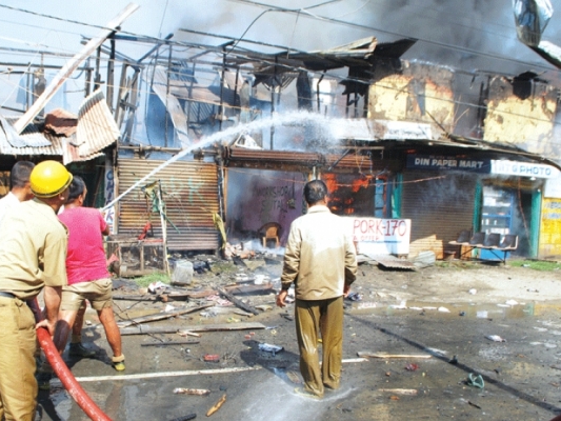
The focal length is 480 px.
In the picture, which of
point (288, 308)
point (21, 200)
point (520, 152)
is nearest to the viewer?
point (21, 200)

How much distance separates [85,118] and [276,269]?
5.74m

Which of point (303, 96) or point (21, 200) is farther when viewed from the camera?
point (303, 96)

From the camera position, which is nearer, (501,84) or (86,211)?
(86,211)

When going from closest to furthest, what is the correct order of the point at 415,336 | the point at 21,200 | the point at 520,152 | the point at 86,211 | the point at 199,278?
the point at 21,200, the point at 86,211, the point at 415,336, the point at 199,278, the point at 520,152

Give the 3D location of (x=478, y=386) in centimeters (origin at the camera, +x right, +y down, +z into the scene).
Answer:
(199, 177, 483)

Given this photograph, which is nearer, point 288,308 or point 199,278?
point 288,308

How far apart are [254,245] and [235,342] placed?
27.7 ft

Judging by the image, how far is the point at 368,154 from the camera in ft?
47.3

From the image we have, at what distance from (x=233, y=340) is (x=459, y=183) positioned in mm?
11674

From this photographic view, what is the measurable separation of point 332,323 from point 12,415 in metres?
2.66

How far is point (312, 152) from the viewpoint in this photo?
13.7 m

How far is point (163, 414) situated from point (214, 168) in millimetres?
9342

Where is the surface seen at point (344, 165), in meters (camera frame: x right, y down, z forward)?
(1.89, -1.32, 14.17)

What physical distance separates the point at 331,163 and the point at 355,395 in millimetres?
9921

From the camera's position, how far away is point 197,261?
450 inches

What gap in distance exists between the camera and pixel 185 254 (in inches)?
495

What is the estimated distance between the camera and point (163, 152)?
40.4 ft

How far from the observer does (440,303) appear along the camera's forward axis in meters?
9.35

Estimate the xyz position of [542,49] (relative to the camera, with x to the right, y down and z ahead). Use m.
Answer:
(8.80, -5.40, 16.19)

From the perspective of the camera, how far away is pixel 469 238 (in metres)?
15.2

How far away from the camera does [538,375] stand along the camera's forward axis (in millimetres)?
5333

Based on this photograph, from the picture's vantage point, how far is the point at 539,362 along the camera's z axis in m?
5.81
